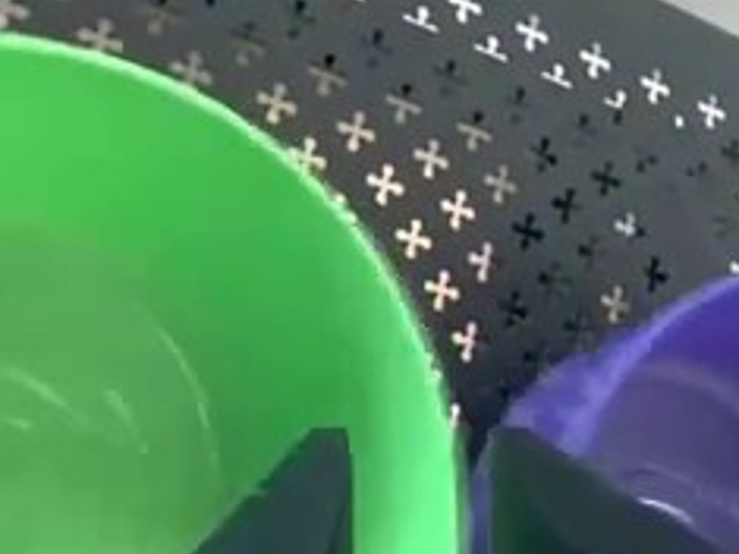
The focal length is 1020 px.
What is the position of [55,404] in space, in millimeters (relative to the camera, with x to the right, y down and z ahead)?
(-47, 19, 150)

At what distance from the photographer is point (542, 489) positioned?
0.088 metres

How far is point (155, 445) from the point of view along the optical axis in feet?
0.509

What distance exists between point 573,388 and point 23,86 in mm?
99

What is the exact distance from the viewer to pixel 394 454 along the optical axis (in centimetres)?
13.2

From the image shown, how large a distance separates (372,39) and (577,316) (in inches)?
2.68

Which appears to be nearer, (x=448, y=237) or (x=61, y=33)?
(x=61, y=33)

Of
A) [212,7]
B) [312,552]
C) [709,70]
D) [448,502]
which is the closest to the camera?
[312,552]

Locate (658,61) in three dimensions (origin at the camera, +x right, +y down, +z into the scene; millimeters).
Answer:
(62, -46, 222)

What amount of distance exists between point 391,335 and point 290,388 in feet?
0.071

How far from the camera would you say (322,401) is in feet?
0.466

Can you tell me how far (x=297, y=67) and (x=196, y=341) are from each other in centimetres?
5.8

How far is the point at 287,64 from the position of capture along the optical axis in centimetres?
18.4

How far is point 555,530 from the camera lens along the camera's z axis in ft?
0.272

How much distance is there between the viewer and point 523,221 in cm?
20.4

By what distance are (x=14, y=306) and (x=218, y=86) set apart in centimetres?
5.5

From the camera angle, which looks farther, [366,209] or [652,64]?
[652,64]

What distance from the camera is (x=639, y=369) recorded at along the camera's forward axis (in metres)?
0.198

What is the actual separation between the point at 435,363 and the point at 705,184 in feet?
0.254

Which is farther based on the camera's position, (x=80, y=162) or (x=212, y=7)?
(x=212, y=7)

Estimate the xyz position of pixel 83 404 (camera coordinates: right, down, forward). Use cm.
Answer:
(-4.3, 1.9, 15.1)

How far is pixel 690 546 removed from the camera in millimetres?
77

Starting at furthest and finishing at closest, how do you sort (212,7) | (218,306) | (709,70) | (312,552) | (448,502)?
(709,70)
(212,7)
(218,306)
(448,502)
(312,552)
